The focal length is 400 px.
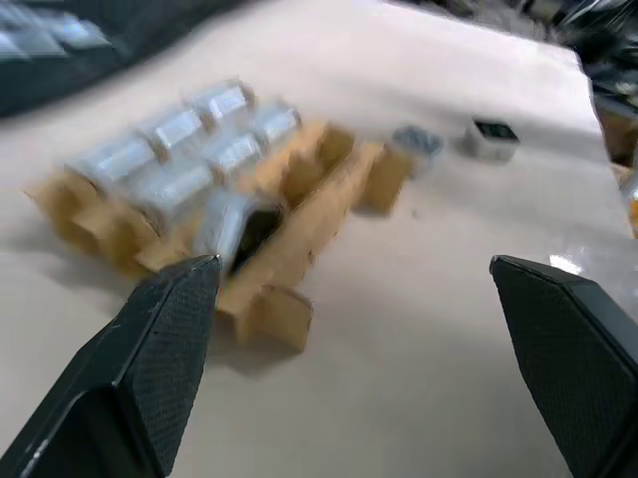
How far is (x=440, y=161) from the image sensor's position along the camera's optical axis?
34.7cm

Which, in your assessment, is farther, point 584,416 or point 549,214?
point 549,214

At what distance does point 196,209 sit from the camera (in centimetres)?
20.2

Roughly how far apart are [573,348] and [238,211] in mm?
153

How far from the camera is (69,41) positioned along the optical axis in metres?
0.338

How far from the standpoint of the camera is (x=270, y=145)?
25.3cm

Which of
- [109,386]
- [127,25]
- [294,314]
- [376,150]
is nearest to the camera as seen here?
[109,386]

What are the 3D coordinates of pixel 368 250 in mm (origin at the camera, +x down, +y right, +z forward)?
(7, 32, 259)

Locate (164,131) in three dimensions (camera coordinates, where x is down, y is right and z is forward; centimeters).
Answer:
(-6.5, -9.2, 23.3)

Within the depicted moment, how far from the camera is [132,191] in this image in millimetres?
207

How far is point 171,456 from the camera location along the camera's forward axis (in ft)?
0.230

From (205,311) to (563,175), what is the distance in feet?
1.263

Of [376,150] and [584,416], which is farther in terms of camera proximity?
[376,150]

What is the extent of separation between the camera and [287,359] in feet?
0.632

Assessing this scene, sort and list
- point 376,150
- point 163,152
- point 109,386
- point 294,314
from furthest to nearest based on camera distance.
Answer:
point 376,150 → point 163,152 → point 294,314 → point 109,386

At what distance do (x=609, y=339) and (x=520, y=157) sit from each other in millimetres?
359

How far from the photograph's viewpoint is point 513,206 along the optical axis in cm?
31.8

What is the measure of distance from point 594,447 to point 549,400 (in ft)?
0.042

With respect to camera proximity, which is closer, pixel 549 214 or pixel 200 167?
pixel 200 167

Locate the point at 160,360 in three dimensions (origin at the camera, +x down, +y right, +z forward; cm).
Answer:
(2.1, -2.7, 6.7)

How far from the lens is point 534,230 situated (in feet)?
0.987

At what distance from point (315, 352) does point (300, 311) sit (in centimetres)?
3.0

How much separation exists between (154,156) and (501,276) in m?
0.193
